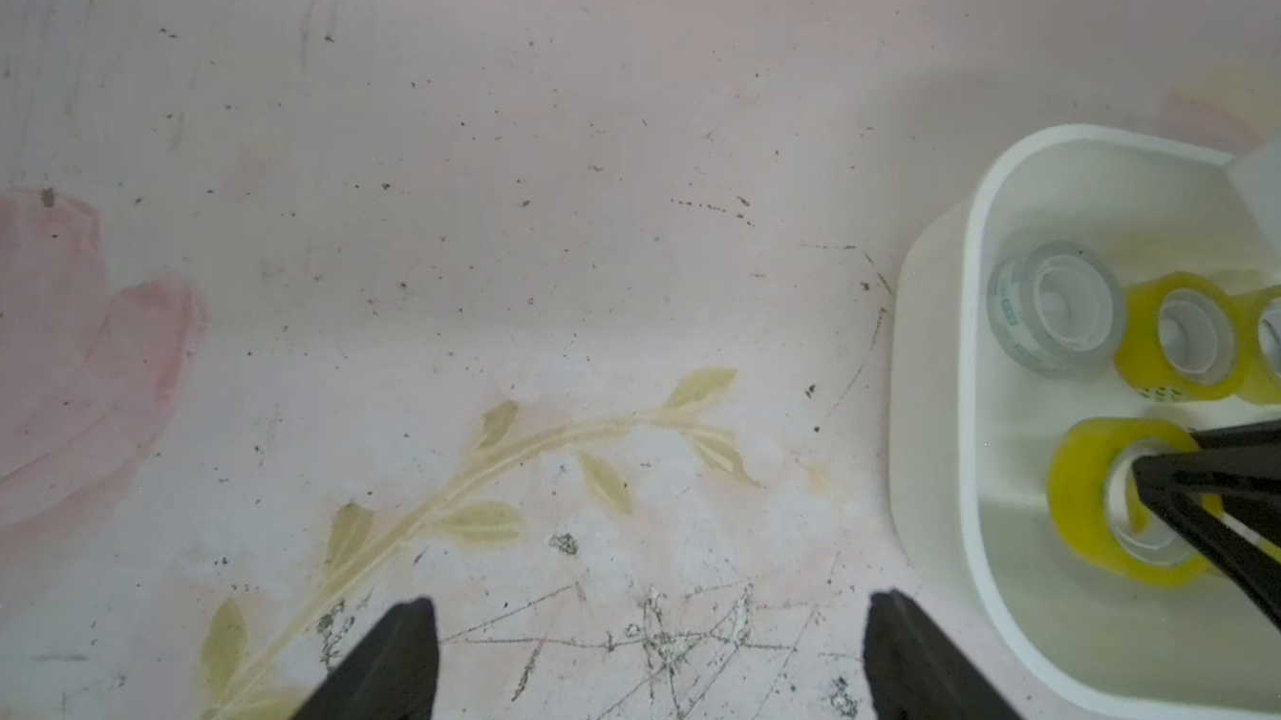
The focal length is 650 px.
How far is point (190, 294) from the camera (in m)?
0.22
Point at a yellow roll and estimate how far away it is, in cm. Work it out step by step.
Location: (1182, 361)
Endpoints: (1176, 401), (1195, 275)
Size in the image = √((1195 − 1176)² + (401 − 275)²) = 127 px
True size ≈ 4.9 cm
Depth = focal length × true size ÷ size in the image = 650 × 4.9 ÷ 127 = 25.1 cm
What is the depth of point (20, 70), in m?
0.22
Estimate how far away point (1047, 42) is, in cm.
29.7
